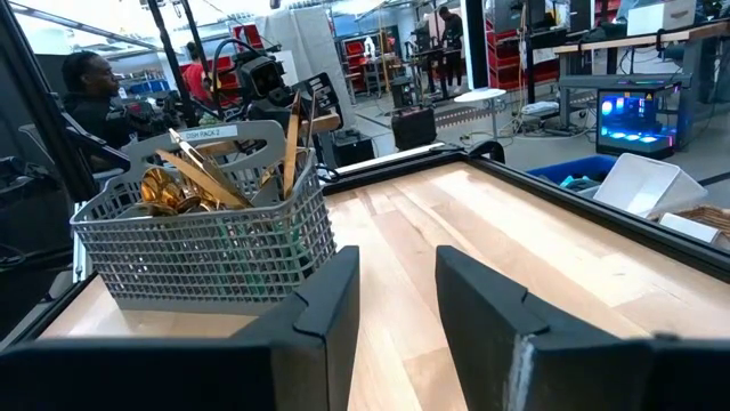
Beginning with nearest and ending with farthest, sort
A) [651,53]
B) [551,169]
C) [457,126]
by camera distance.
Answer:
1. [551,169]
2. [651,53]
3. [457,126]

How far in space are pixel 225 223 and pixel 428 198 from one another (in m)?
0.367

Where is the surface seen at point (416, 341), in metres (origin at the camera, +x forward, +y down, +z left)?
(0.326, 0.122, -0.047)

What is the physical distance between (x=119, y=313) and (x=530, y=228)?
1.784 ft

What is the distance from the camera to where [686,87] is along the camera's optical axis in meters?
2.625

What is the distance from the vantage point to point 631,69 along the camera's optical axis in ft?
10.481

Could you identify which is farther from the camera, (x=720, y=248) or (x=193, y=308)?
(x=193, y=308)

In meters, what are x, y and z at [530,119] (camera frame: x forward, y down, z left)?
(4.213, -0.964, -1.912)

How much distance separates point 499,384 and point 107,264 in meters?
0.519

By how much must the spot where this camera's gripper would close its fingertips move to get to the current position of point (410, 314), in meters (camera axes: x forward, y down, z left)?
(0.253, 0.090, -0.035)

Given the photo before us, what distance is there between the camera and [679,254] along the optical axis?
1.171ft

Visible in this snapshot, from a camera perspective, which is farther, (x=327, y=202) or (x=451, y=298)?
(x=327, y=202)

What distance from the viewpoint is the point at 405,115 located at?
13.909 feet

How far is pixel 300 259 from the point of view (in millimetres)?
376

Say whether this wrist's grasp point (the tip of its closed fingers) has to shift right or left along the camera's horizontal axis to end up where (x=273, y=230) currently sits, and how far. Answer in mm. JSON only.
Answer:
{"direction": "left", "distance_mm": 97}

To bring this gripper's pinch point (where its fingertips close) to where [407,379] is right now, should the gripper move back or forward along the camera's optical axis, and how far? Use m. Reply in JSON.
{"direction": "forward", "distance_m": 0.182}

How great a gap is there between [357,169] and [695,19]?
130.73 inches

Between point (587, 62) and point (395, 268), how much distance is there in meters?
4.073

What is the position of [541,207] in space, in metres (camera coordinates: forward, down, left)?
(0.518, 0.005, -0.250)

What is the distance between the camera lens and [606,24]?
3.180m

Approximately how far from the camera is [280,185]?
424 millimetres

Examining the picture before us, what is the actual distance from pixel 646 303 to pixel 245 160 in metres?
0.422

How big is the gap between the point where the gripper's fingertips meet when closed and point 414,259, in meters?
0.355

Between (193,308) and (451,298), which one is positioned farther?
(193,308)

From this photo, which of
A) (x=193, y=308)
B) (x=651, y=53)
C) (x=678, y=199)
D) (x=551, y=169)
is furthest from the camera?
(x=651, y=53)

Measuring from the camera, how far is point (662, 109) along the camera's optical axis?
2734 mm

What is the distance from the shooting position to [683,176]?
5.199 feet
